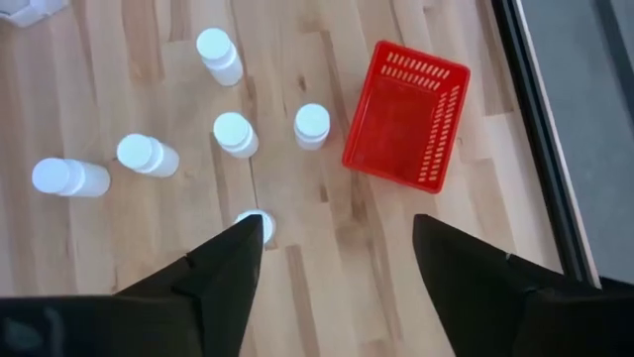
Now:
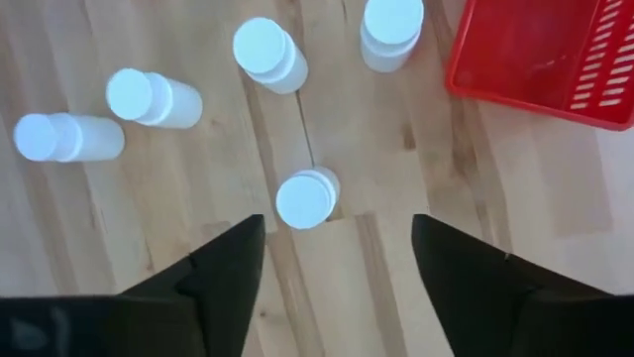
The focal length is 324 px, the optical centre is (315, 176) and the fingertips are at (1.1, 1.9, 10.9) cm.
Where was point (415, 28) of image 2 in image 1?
[326, 127]
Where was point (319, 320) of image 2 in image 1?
[255, 331]
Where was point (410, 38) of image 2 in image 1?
[323, 132]
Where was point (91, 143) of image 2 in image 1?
[89, 183]
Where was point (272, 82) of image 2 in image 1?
[236, 151]
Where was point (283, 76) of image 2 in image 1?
[244, 147]
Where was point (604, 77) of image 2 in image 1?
[431, 163]
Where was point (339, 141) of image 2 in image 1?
[277, 193]
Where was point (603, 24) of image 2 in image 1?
[432, 132]
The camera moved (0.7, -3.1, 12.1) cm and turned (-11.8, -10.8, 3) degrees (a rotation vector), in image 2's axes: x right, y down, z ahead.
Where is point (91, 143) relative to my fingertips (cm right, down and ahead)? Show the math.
Match in image 1: (89, 183)
Lens distortion: small
Without the rotation = (89, 183) rotated by (11.8, 10.8, -3) degrees = (167, 128)
Parallax in x = 167 - 91 = 76 px
Pixels from centre = 167 - 315 = -148 px
Depth = (focal length * move right - pixels from centre * move ahead) / parallax = (324 * 0.7 - (-148) * 12.1) / 76 = (226.8 - (-1790.8)) / 76 = 2017.6 / 76 = 26.5 cm
Right of the camera ≈ -18.5 cm
Down from the camera ≈ -2.7 cm
From the fingertips = (right, down, depth) - fingertips = (-18.5, -2.7, 26.5) - (1.1, 1.9, 10.9) = (-19.6, -4.6, 15.6) cm
Between the fingers? no
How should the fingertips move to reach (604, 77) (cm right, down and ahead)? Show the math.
Match in image 1: (431, 163)
Lens distortion: small
Without the rotation = (431, 163) rotated by (11.8, 10.8, -3) degrees = (509, 81)
Parallax in x = 509 - 604 = -95 px
Pixels from centre = 509 - 315 = 194 px
Depth = (focal length * move right - pixels from centre * move ahead) / parallax = (324 * 0.7 - 194 * 12.1) / (-95) = (226.8 - 2347.4) / (-95) = -2120.6 / (-95) = 22.3 cm
Right of the camera ≈ 20.2 cm
Down from the camera ≈ -6.9 cm
From the fingertips = (right, down, depth) - fingertips = (20.2, -6.9, 22.3) - (1.1, 1.9, 10.9) = (19.1, -8.8, 11.4) cm
Between the fingers? no
